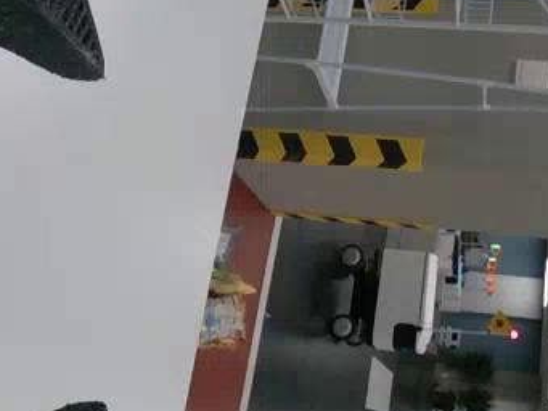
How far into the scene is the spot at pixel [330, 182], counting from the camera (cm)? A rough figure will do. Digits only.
259
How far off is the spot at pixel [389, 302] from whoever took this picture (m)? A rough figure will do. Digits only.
4.45
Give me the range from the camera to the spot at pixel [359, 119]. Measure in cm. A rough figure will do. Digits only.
235
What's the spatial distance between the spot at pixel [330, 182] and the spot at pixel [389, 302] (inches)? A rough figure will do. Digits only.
83
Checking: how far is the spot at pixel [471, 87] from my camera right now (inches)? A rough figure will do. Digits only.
89
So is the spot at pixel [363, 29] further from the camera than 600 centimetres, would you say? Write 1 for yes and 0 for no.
0
